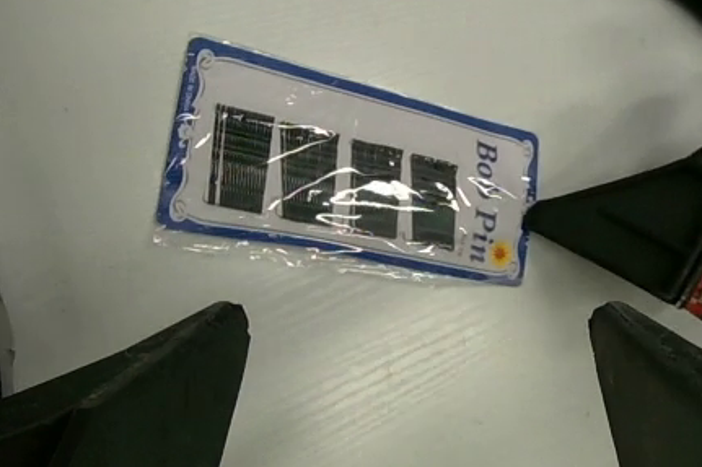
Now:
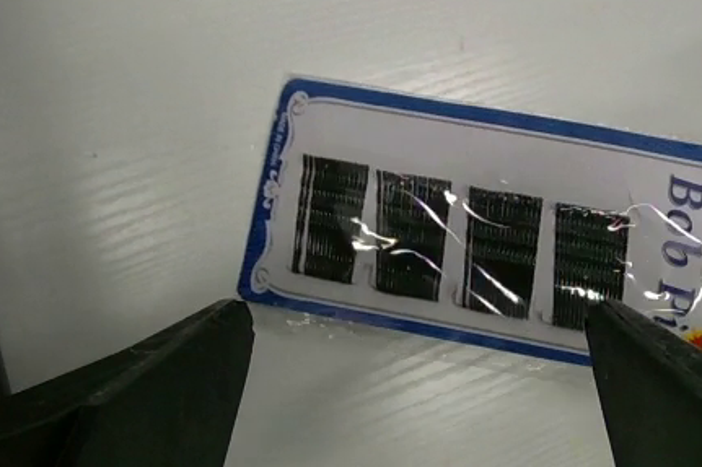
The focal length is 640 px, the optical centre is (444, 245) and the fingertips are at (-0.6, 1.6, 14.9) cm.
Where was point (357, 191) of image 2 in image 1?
[264, 137]
